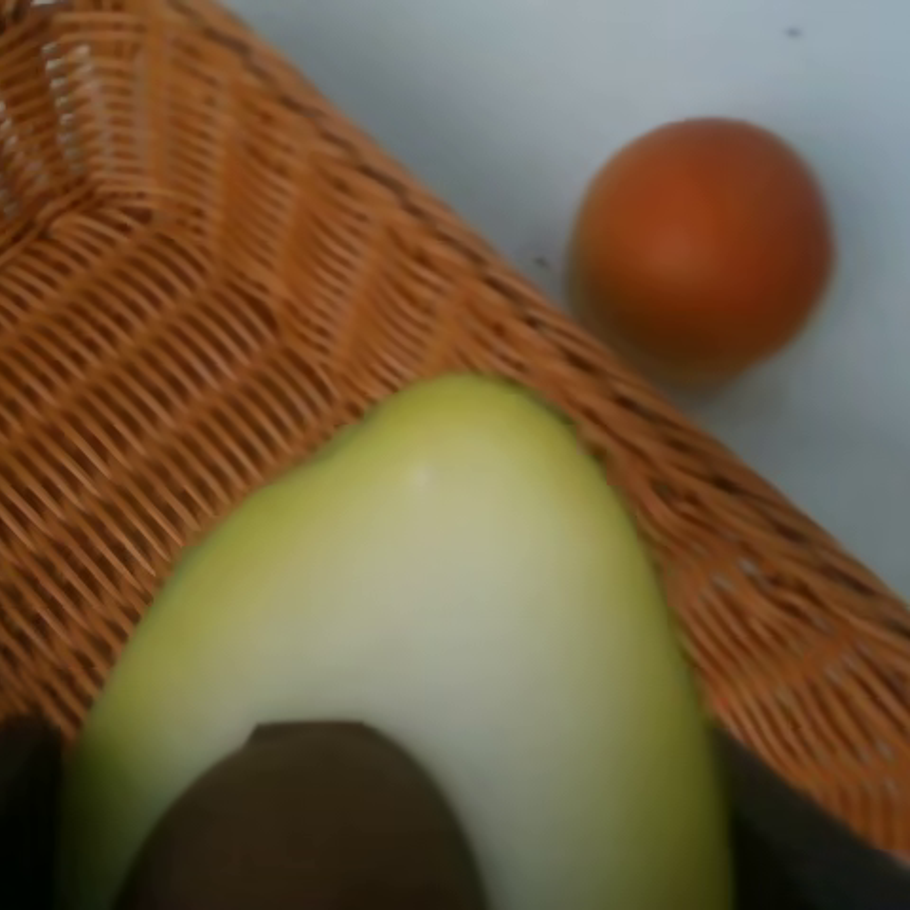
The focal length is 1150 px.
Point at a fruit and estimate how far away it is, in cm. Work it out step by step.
Position in the image: (702, 254)
Opposite edges: (604, 169), (803, 324)
Apparent size = sqrt((803 - 604)^2 + (324 - 169)^2) = 252 px
Physical size ≈ 6.4 cm
Depth = focal length * physical size / apparent size = 1150 * 6.4 / 252 = 29.2 cm
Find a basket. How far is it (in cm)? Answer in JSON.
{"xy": [65, 275], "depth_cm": 30.7}
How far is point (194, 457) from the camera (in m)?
0.29
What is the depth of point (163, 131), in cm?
29.4
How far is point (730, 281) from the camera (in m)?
0.28
